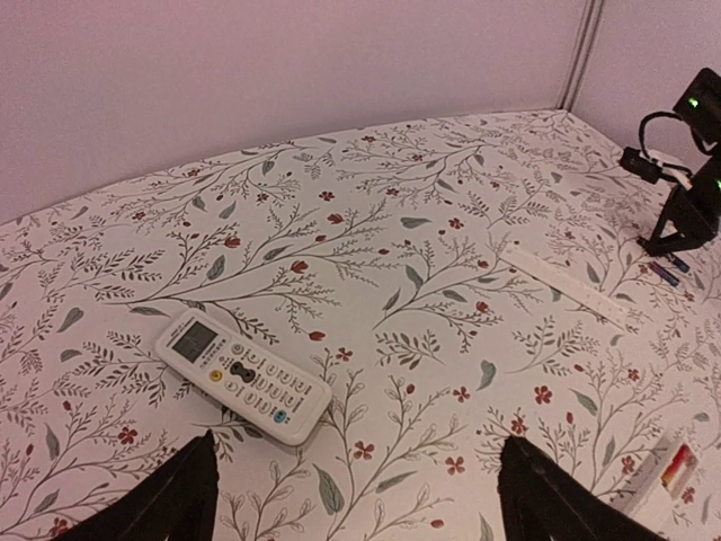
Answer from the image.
**The spot at (626, 300) and the spot at (357, 85): which of them is farther from the lens?
[A] the spot at (357, 85)
[B] the spot at (626, 300)**
[A] the spot at (357, 85)

**I'd like the distance from the camera to the spot at (254, 361).
[A] 24.7 centimeters
[B] 81.1 centimeters
[C] 54.6 centimeters
[D] 36.7 centimeters**
[A] 24.7 centimeters

**Tell me the distance from the camera to the spot at (82, 72).
[A] 15.8 centimeters
[B] 31.4 centimeters**
[B] 31.4 centimeters

